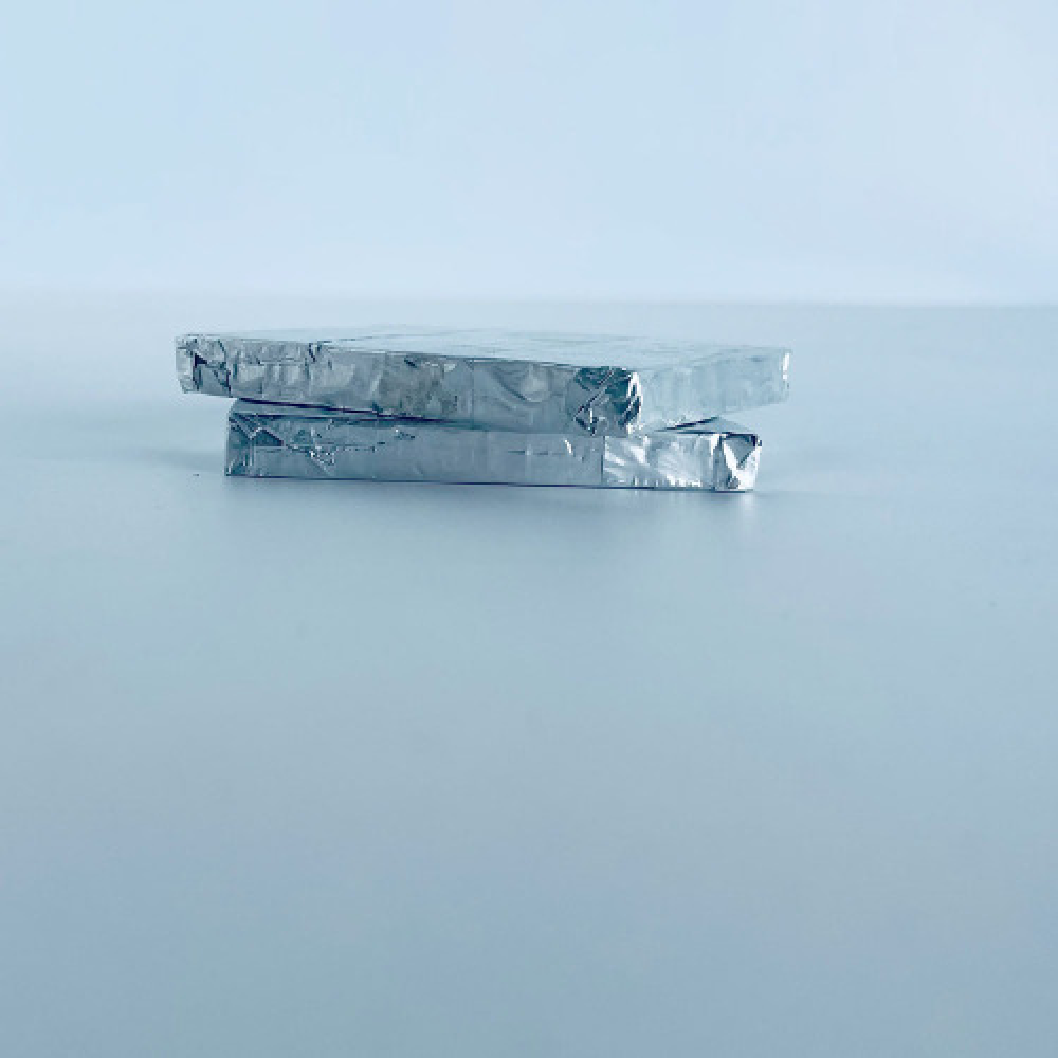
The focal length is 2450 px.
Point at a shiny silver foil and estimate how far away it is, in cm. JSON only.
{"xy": [489, 377], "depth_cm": 47.5}
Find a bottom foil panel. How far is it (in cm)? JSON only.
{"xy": [481, 451], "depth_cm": 48.8}
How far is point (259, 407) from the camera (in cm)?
50.2
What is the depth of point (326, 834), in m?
0.312
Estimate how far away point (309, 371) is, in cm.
49.0
